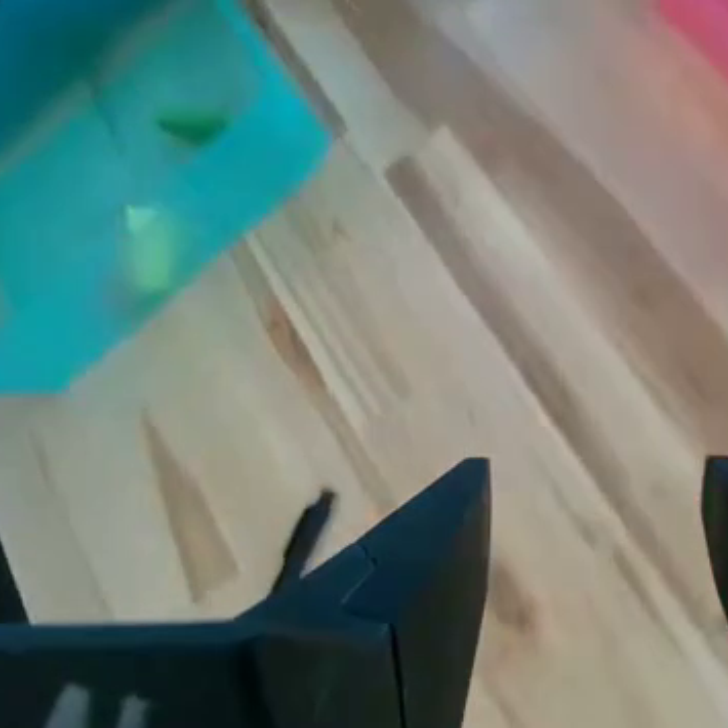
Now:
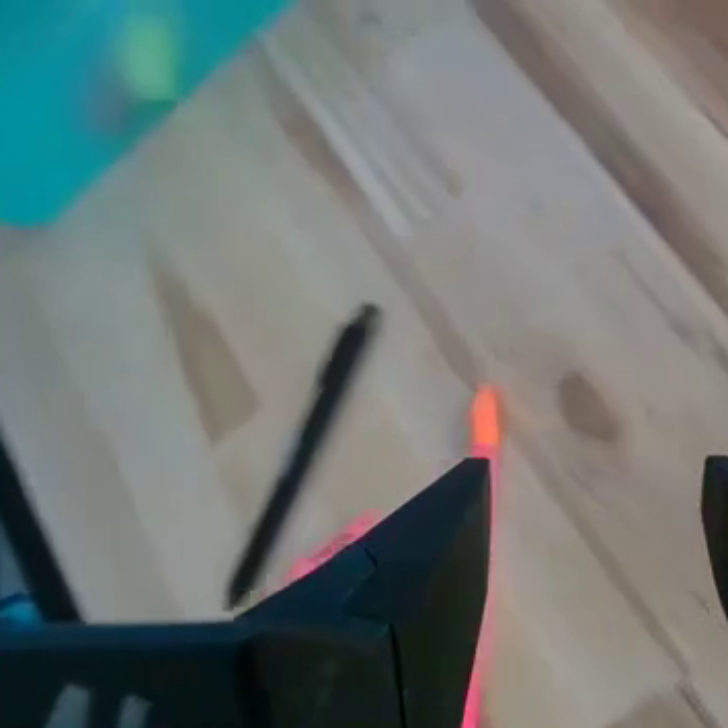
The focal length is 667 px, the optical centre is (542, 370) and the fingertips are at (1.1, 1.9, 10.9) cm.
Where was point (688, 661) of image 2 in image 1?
out of view
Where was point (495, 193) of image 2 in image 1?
[437, 399]
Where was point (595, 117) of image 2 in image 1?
[523, 339]
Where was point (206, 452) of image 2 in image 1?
[188, 604]
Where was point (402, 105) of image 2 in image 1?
[364, 314]
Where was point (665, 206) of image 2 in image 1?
[577, 423]
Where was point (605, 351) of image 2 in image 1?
[523, 547]
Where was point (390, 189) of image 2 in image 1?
[351, 387]
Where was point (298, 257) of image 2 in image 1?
[271, 440]
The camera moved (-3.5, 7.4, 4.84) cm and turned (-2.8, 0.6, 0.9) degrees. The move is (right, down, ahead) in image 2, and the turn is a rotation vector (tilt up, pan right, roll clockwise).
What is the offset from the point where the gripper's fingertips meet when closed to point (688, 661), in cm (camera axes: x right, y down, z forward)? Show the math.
Same point in image 1: out of view, so can't triangulate
Depth ≈ 23.8 cm
Right of the camera = (x - centre x) · depth / focal length = (688 - 542) · 23.8 / 667 = 5.2 cm
Down from the camera = (y - centre y) · depth / focal length = (661 - 370) · 23.8 / 667 = 10.4 cm
From the fingertips = (right, down, depth) - fingertips = (5.2, 10.4, 23.8) - (1.1, 1.9, 10.9) = (4.1, 8.5, 12.9) cm
Between the fingers? no
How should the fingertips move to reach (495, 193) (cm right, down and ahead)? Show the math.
Same point in image 1: (437, 399)
Lens distortion: small
With the camera's turn undone = (437, 399) rotated by (2.8, -0.6, -0.9) degrees = (430, 368)
Parallax in y = 368 - 193 = 175 px
Pixels from centre = 368 - 370 = -2 px
Depth = (focal length · move down - pixels from centre · move ahead) / parallax = (667 · 7.4 - (-2) · 4.84) / 175 = (4935.8 - (-9.68)) / 175 = 4945.48 / 175 = 28.3 cm
Right of the camera = (x - centre x) · depth / focal length = (495 - 542) · 28.3 / 667 = -2.0 cm
Down from the camera = (y - centre y) · depth / focal length = (193 - 370) · 28.3 / 667 = -7.5 cm
From the fingertips = (right, down, depth) - fingertips = (-2.0, -7.5, 28.3) - (1.1, 1.9, 10.9) = (-3.1, -9.4, 17.4) cm
Between the fingers? no
